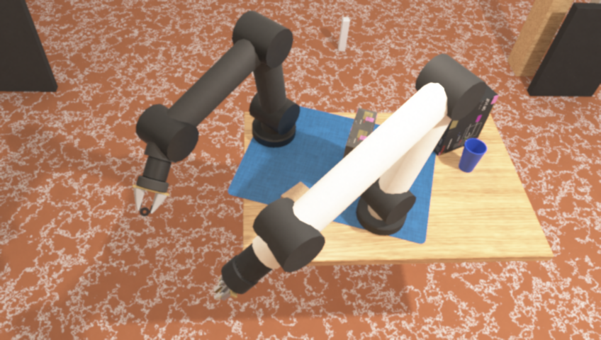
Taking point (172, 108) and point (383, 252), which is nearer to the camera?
point (172, 108)

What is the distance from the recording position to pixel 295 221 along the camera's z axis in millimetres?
1039

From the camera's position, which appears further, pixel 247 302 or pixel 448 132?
pixel 247 302

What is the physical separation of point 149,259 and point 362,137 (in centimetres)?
112.3

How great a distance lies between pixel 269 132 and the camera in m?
1.591

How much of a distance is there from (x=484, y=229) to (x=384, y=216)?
1.096 feet

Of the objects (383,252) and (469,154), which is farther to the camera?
(469,154)

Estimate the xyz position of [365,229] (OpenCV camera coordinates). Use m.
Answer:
(0.183, 0.167, 1.421)

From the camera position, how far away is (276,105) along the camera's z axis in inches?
58.70

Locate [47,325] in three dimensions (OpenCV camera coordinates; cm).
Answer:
(-92.8, 57.0, 184.4)

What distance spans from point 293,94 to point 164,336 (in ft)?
4.764

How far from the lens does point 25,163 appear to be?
2323 mm

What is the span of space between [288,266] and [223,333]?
0.961 metres

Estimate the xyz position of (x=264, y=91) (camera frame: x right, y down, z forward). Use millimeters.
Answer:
(-102, -224, 1437)

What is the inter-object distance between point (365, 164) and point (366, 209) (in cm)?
37.2

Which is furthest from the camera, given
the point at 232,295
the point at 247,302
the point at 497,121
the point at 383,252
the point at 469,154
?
the point at 497,121

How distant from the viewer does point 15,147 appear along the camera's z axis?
2.382 m

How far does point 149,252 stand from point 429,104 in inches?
55.16

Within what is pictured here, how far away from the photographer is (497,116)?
2.768 m

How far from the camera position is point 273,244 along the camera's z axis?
1033 mm

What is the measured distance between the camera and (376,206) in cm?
135.3

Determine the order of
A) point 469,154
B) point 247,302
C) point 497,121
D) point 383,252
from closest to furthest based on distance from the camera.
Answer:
point 383,252 < point 469,154 < point 247,302 < point 497,121

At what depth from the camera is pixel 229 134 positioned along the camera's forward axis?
8.326ft
